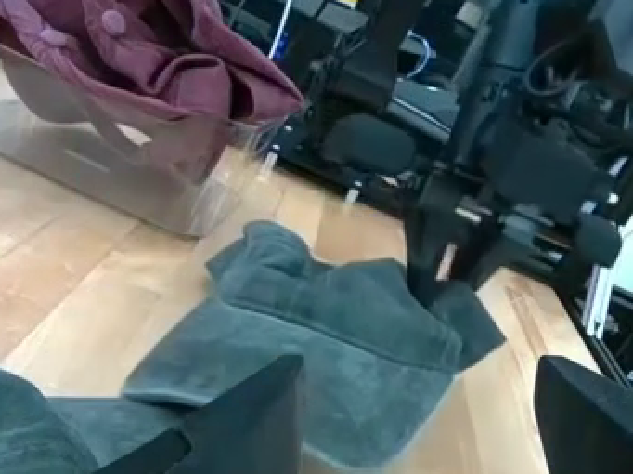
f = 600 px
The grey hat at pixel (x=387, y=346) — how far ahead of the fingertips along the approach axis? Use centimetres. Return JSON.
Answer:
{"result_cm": 18.6}
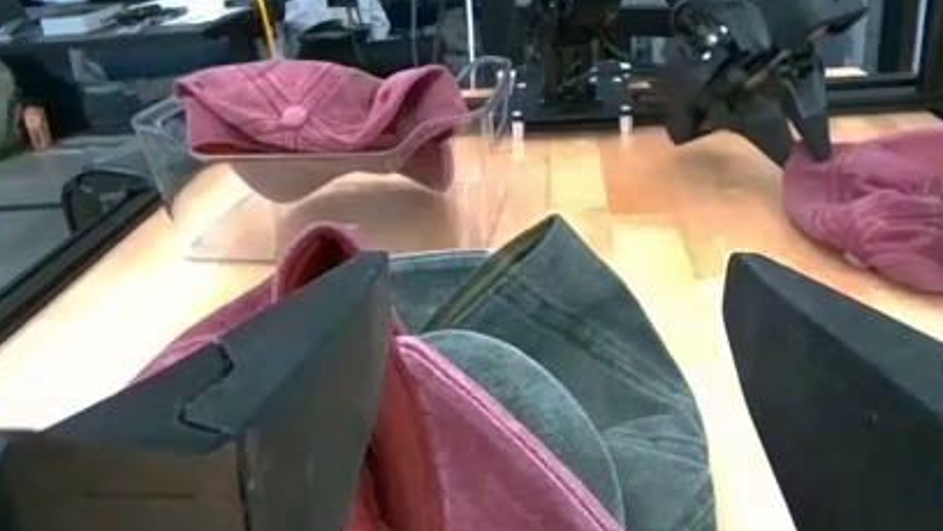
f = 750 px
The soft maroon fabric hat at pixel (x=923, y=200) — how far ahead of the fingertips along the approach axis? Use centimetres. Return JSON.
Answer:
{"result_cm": 32.9}
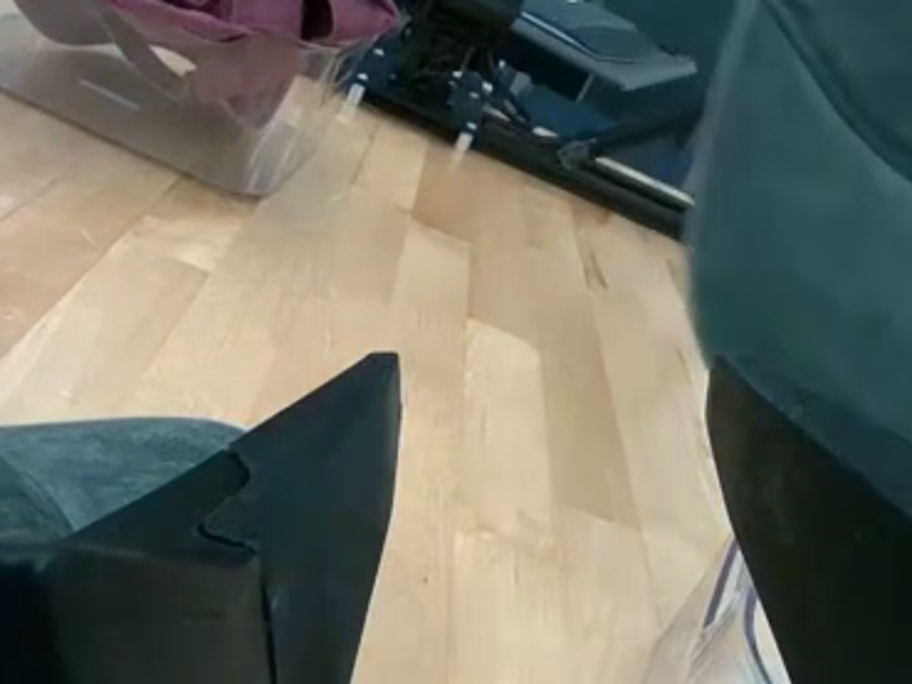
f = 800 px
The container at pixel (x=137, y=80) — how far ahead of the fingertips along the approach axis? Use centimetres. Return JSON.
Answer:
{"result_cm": 37.8}
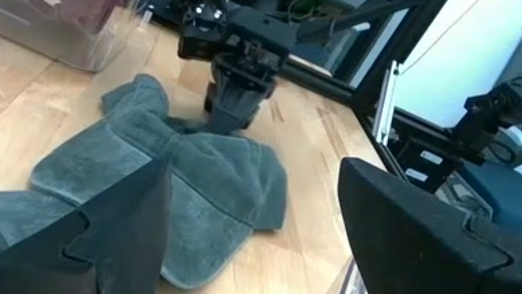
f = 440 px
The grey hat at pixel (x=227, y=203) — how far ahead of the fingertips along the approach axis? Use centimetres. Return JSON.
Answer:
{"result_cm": 20.2}
